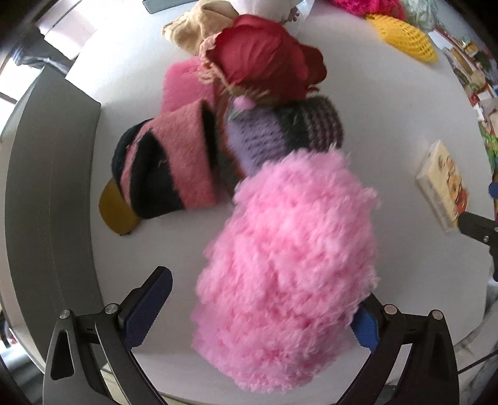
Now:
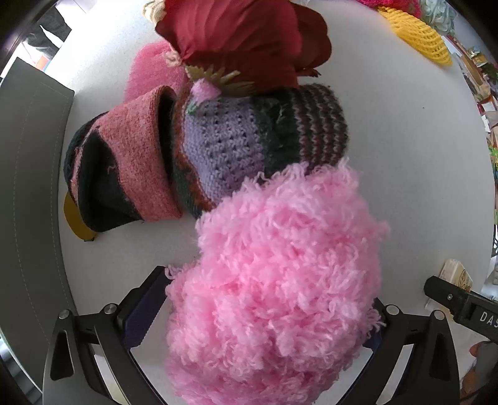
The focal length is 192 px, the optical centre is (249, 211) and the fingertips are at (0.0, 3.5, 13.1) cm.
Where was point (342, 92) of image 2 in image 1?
[338, 97]
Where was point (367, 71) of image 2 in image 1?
[360, 77]
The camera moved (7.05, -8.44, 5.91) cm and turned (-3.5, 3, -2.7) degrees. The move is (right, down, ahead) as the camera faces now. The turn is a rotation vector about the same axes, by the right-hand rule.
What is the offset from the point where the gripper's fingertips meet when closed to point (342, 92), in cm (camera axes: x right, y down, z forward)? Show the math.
Same point in image 1: (338, 97)
Lens distortion: too large to triangulate
Depth ≈ 15.0 cm
Right of the camera ≈ 9.5 cm
Down from the camera ≈ -12.1 cm
From the fingertips = (right, down, depth) - fingertips = (9.5, -12.1, 15.0) - (0.0, 3.5, 13.1) = (9.5, -15.6, 1.9) cm
Is that point where the fingertips would close? no
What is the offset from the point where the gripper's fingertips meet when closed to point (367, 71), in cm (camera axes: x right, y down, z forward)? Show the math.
Same point in image 1: (360, 77)
Lens distortion: too large to triangulate
Depth ≈ 14.8 cm
Right of the camera ≈ 13.9 cm
Down from the camera ≈ -16.6 cm
From the fingertips = (right, down, depth) - fingertips = (13.9, -16.6, 14.8) - (0.0, 3.5, 13.1) = (13.9, -20.1, 1.7) cm
Is that point where the fingertips would close? no
